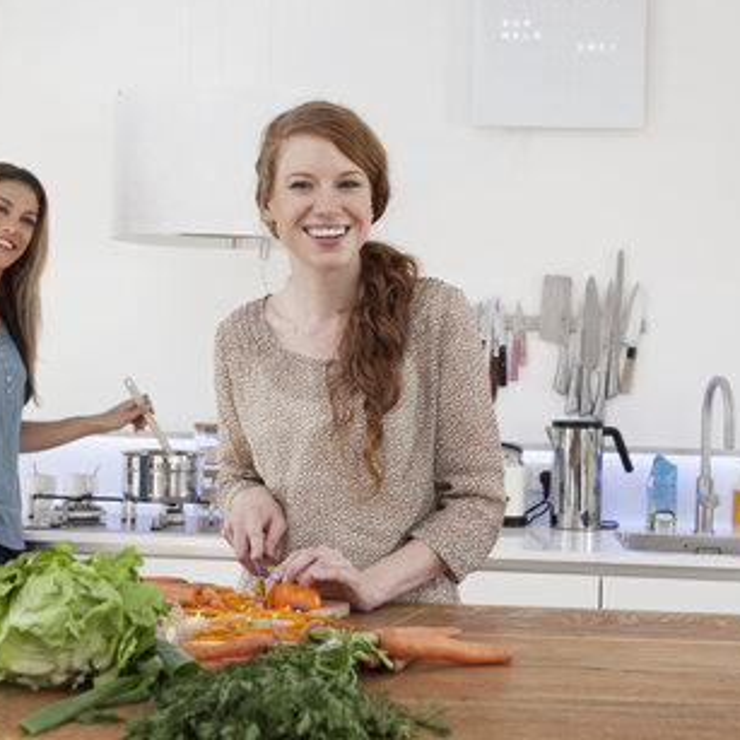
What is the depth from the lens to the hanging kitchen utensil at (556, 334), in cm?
399.0
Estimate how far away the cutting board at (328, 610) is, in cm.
178.0
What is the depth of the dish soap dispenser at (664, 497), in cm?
385.4
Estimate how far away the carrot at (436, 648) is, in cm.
153.7
